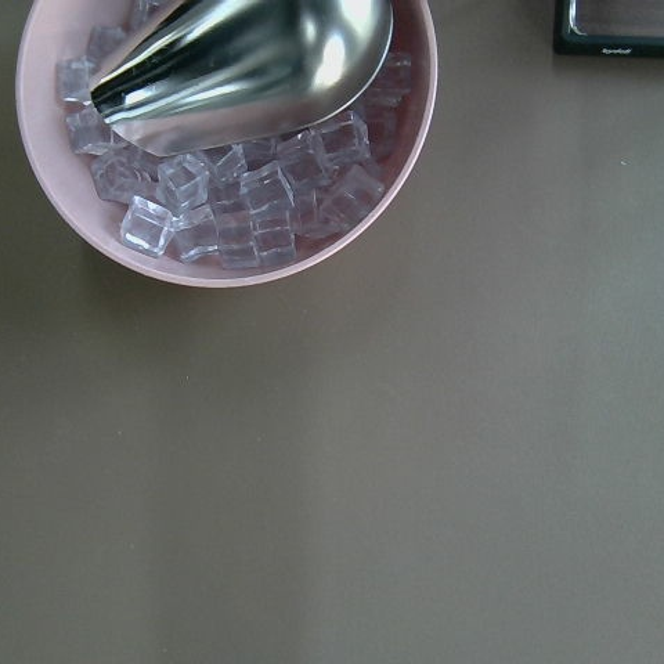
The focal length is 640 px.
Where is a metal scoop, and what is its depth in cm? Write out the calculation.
Position in the image: (219, 72)
Endpoints: (97, 78), (372, 78)
Span in the image = 372 - 97 = 275 px
Real span ~ 14.4 cm
Depth = focal length * real span / span in the image = 640 * 14.4 / 275 = 33.5 cm
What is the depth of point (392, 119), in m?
0.337
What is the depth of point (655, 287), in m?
0.381
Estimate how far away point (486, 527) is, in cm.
38.2
